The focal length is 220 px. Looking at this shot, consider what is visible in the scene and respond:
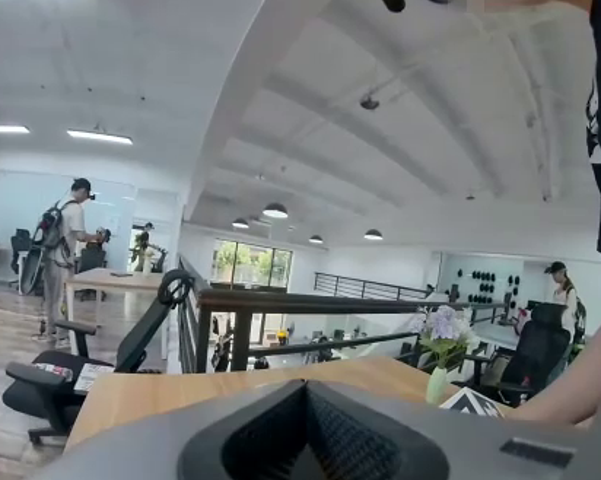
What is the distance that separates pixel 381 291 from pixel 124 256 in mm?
6497

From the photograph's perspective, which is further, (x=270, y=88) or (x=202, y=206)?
(x=202, y=206)

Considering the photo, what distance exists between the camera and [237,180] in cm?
567.0

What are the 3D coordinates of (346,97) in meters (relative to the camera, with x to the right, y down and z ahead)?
(0.645, -2.091, 2.963)

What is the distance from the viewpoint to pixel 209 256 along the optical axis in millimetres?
6111

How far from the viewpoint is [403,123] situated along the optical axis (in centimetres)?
315.0

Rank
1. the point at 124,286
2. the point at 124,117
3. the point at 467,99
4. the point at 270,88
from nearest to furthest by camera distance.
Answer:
the point at 124,286
the point at 467,99
the point at 270,88
the point at 124,117

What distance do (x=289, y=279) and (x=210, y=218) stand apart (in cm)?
304.4

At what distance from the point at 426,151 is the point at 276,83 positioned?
276.2cm

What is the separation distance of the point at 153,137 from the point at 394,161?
4.889 metres

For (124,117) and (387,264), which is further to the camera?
(387,264)

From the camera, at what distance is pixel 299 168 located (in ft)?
16.884

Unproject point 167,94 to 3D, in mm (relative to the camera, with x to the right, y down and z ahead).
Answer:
(-2122, -2416, 3022)

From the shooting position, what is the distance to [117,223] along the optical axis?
398.8cm

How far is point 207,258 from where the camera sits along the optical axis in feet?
19.974

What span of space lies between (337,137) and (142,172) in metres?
4.263

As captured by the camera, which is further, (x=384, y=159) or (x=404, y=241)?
(x=404, y=241)

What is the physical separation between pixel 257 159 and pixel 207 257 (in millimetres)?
3106

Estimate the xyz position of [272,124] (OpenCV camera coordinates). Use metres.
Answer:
(-0.503, -2.062, 3.788)

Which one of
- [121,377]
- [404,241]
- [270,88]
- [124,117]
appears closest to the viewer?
[121,377]

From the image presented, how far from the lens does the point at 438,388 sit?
551mm

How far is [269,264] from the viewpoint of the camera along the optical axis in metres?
6.696

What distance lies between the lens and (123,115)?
3367 millimetres
